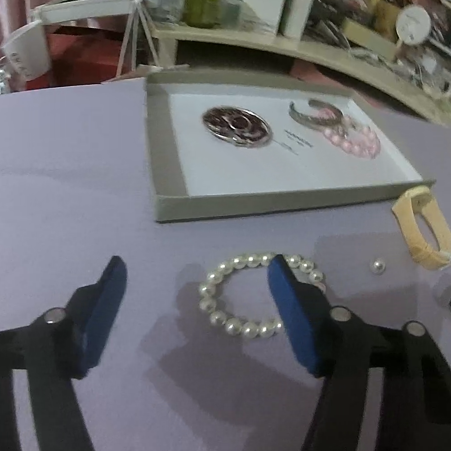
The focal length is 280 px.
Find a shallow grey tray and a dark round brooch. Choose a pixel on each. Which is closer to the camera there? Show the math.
Shallow grey tray: at (164, 170), depth ≈ 21.8 cm
Dark round brooch: at (234, 123), depth ≈ 26.9 cm
Depths: 21.8 < 26.9
Closer: shallow grey tray
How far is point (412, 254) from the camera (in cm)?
18.2
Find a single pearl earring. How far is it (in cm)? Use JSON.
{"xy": [377, 265], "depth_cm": 16.8}
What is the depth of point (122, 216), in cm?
18.5
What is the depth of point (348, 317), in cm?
6.8
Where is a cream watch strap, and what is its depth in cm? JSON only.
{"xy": [424, 222], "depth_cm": 21.2}
